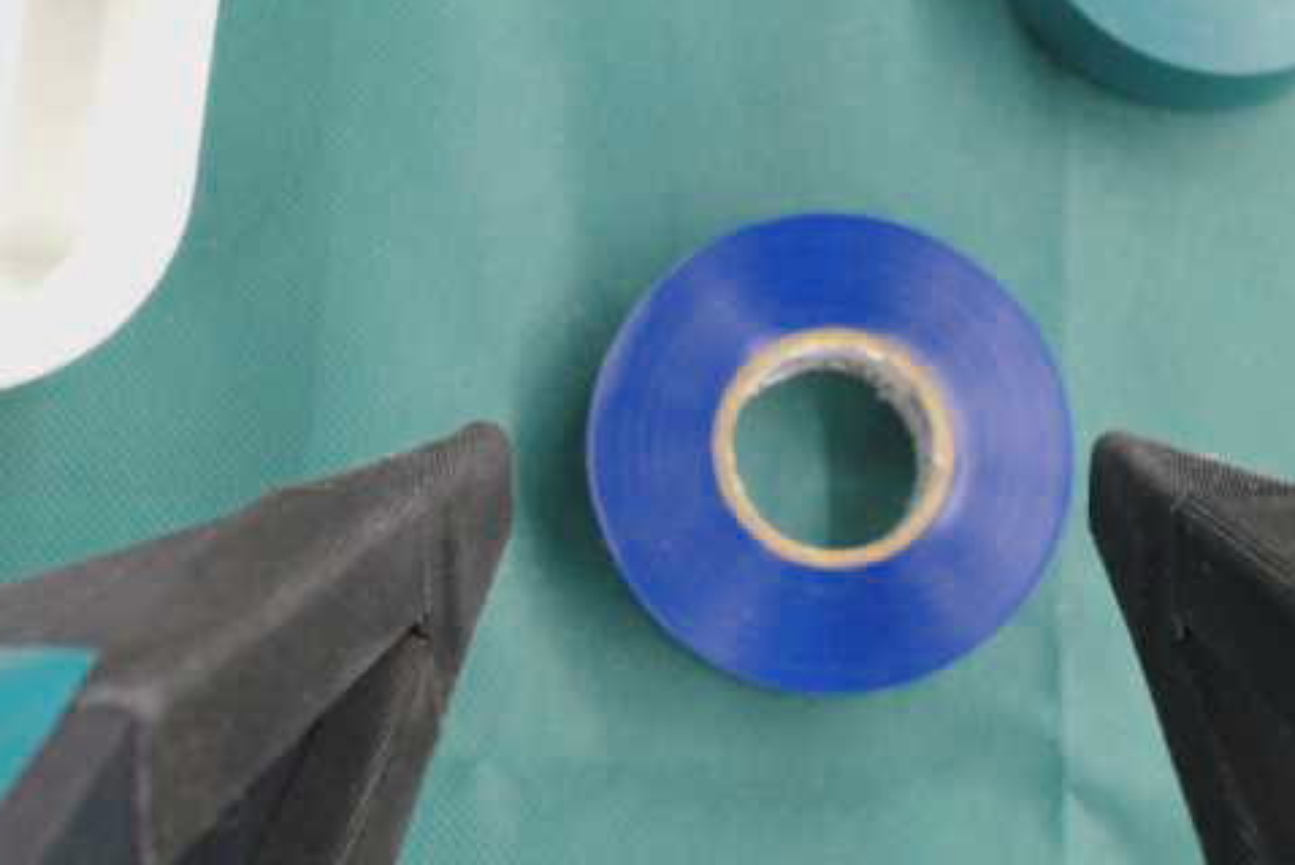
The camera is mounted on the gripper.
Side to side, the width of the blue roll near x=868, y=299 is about 7.3 cm.
